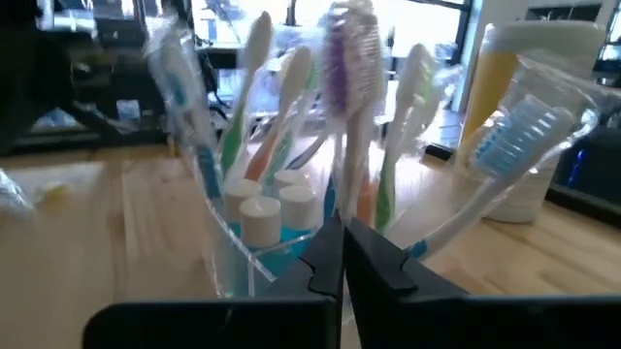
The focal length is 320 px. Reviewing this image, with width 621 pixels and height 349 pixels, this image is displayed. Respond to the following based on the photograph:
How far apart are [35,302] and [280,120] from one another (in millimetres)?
214

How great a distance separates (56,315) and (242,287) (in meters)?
0.132

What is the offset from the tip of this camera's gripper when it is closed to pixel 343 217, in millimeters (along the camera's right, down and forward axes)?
(0, -2, 6)

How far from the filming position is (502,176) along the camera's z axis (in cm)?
11.4

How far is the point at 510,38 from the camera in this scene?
310 millimetres

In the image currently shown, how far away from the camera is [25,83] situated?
193mm

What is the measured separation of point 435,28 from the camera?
432.3 centimetres

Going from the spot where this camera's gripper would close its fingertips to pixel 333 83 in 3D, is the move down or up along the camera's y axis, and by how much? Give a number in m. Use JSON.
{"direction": "up", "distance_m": 0.048}

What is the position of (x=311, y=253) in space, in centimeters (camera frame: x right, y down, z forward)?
(-0.1, 2.0, 7.6)

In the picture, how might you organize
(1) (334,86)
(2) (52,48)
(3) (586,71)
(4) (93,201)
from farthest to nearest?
(4) (93,201), (3) (586,71), (2) (52,48), (1) (334,86)

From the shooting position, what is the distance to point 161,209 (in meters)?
0.344

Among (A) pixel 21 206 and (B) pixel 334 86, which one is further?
(A) pixel 21 206

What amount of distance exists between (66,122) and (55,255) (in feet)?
1.122

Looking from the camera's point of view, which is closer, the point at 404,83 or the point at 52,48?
the point at 404,83

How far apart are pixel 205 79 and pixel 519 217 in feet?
1.743

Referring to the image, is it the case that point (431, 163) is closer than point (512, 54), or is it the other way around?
point (512, 54)

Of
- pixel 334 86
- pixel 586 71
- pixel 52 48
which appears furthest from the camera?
pixel 586 71

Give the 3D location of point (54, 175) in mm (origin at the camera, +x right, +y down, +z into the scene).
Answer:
(-337, 4, 401)

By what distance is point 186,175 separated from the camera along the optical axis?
0.427m

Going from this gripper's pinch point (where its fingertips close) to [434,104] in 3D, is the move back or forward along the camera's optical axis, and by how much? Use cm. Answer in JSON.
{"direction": "forward", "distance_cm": 5.6}

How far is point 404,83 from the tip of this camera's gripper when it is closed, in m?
0.086

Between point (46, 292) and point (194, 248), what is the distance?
0.347 feet

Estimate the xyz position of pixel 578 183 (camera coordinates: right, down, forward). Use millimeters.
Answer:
(2215, 95, 2623)

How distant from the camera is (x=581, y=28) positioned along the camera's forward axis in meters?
0.284

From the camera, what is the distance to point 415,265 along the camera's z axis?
70mm

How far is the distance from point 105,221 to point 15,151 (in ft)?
0.911

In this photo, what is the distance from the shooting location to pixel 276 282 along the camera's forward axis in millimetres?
63
